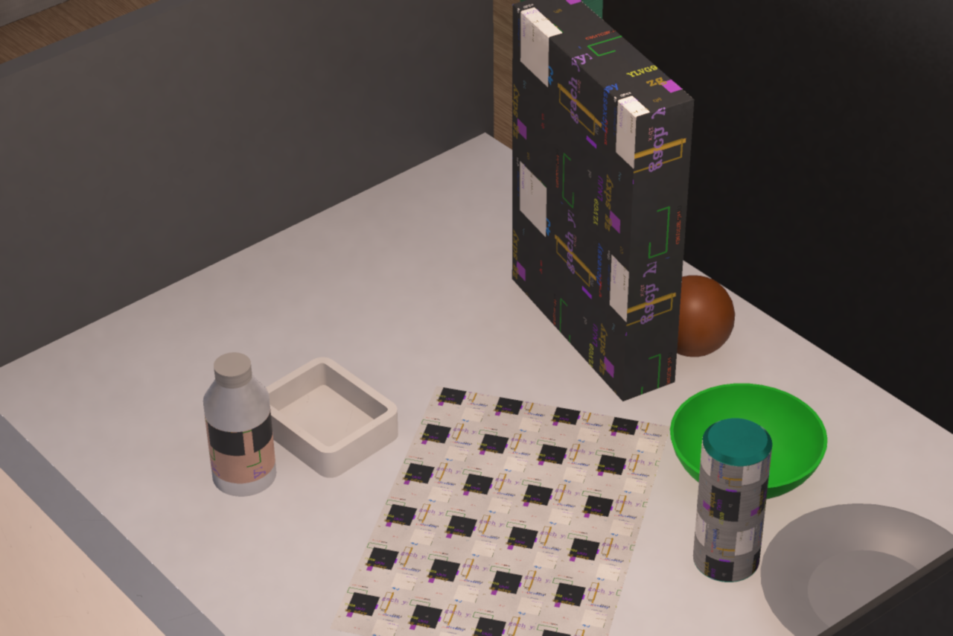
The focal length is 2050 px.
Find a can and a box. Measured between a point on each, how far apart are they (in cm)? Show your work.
Can: at (732, 499), depth: about 155.9 cm
Box: at (599, 191), depth: about 170.2 cm
Gap in the image plane: about 26.0 cm
Depth gap = 170.2 - 155.9 = 14.3 cm
Straight-line distance = sqrt(gap in the image plane^2 + depth gap^2) = sqrt(26.0^2 + 14.3^2) = 29.7 cm
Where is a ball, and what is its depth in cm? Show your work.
Location: (703, 316)
Edge pixels: (704, 355), (709, 279)
Size in pixels = sqrt((709 - 704)^2 + (355 - 279)^2) = 76 px
Physical size: about 6.8 cm
Depth = focal length * physical size / size in pixels = 2050 * 6.8 / 76 = 183.4 cm
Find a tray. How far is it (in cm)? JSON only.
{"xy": [330, 417], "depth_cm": 177.4}
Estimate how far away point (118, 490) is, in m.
1.71
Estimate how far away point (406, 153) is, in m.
2.06
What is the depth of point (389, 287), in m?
1.92
